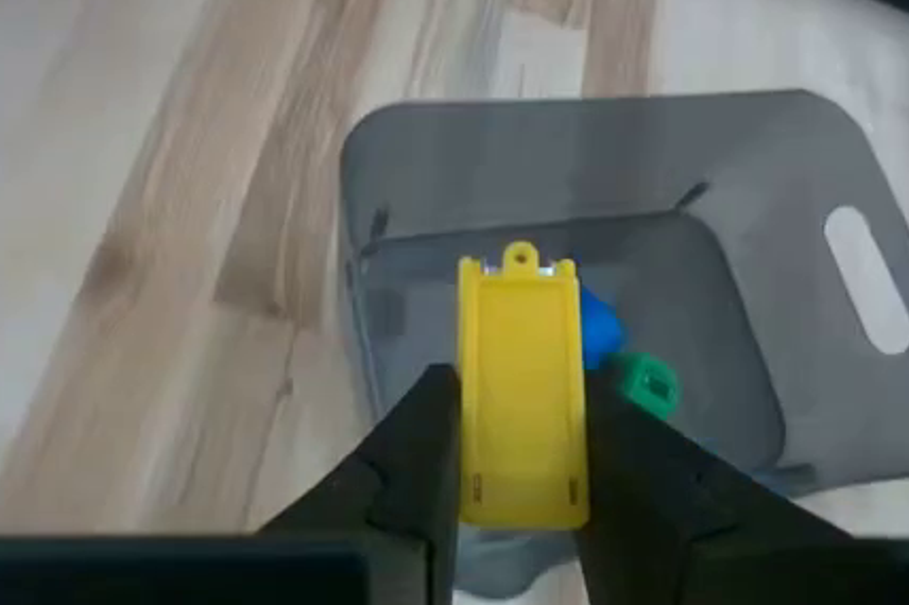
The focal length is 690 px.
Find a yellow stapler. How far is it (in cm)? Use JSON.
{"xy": [523, 398], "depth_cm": 9.2}
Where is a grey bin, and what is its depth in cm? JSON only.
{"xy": [871, 393], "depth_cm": 24.5}
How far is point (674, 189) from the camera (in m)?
0.303
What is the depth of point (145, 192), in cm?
26.0
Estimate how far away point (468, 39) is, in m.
0.327
